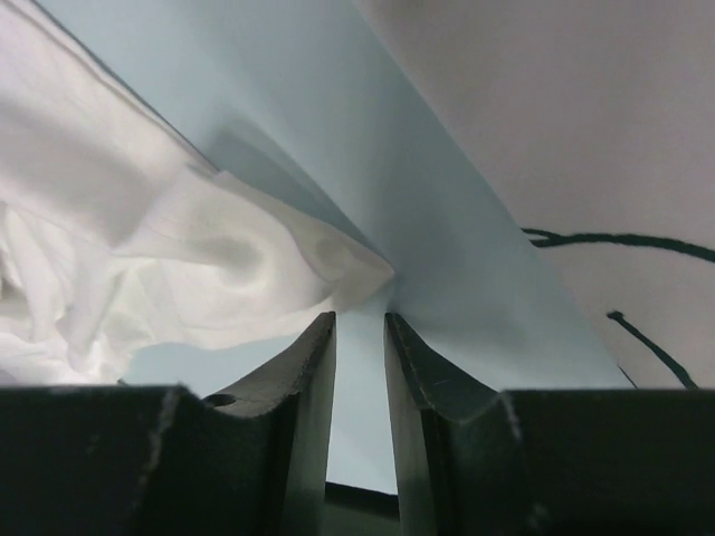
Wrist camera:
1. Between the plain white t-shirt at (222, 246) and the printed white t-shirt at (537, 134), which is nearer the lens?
printed white t-shirt
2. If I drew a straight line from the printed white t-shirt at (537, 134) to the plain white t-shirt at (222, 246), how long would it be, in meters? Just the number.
0.115
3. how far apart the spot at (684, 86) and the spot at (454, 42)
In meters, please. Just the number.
0.038
